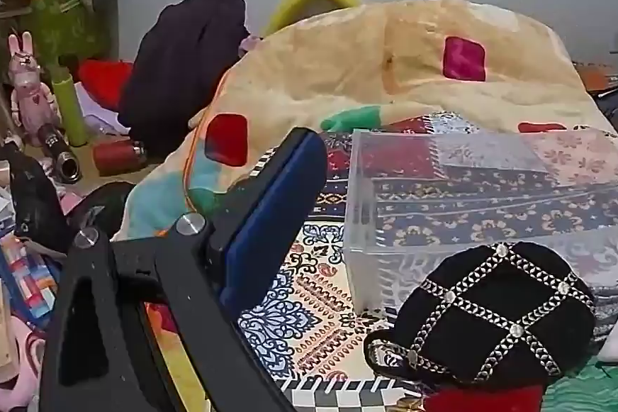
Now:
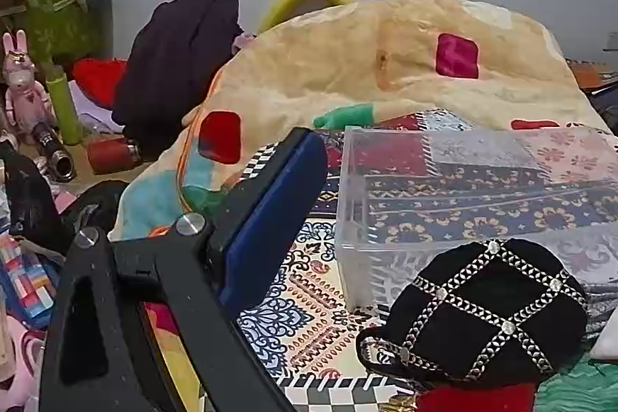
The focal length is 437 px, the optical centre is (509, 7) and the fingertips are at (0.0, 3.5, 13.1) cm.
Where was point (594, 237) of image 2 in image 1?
[601, 239]
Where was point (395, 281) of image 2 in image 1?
[402, 283]
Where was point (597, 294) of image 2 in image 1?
[605, 297]
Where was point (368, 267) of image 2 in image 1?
[376, 270]
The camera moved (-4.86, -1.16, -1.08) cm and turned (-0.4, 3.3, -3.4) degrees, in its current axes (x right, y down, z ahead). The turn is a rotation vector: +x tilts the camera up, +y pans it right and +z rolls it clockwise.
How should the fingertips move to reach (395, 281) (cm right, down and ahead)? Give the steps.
Same point in image 1: (402, 283)
Lens distortion: too large to triangulate
Estimated depth ≈ 25.6 cm
Right of the camera ≈ -8.0 cm
Down from the camera ≈ 19.3 cm
From the fingertips = (right, down, depth) - fingertips = (-8.0, 19.3, 25.6) - (0.0, 3.5, 13.1) = (-8.0, 15.8, 12.5) cm
Between the fingers? no
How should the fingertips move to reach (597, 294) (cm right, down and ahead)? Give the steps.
Same point in image 1: (605, 297)
Lens distortion: too large to triangulate
Estimated depth ≈ 26.0 cm
Right of the camera ≈ 6.4 cm
Down from the camera ≈ 20.7 cm
From the fingertips = (right, down, depth) - fingertips = (6.4, 20.7, 26.0) - (0.0, 3.5, 13.1) = (6.4, 17.2, 12.9) cm
Between the fingers? no
